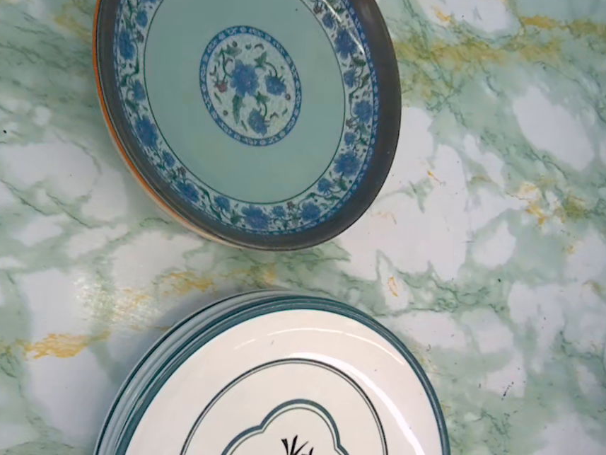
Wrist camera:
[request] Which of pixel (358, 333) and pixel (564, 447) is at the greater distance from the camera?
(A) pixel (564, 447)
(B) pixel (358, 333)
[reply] A
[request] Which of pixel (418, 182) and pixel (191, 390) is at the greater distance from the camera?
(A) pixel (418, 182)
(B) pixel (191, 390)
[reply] A
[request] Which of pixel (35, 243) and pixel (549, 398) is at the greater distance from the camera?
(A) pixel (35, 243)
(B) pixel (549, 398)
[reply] B
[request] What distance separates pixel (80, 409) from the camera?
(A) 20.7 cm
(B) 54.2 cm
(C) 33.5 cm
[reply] A
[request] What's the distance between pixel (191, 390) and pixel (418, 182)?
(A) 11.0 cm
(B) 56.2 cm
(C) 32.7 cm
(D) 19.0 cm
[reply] D
